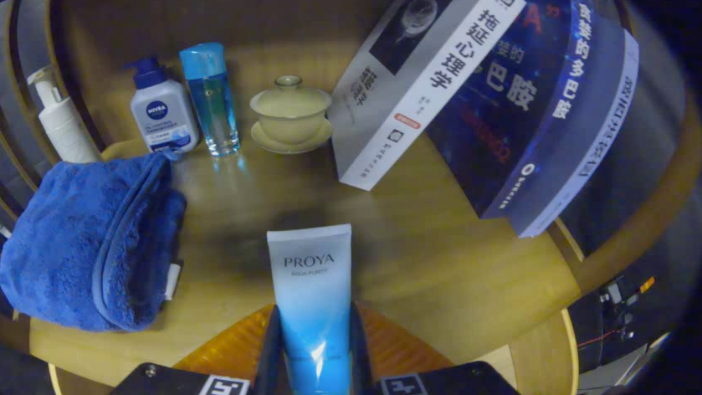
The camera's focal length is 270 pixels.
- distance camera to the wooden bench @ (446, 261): 0.206 metres.
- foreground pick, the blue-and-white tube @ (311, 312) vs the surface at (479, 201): The blue-and-white tube @ (311, 312).
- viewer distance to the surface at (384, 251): 0.208 metres.
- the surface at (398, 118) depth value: 0.195 metres.
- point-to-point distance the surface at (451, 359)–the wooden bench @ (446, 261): 0.089 metres.
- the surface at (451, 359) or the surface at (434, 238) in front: The surface at (451, 359).
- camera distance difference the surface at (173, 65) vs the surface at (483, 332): 0.072 metres.
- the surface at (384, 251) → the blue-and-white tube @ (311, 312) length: 0.100 metres.
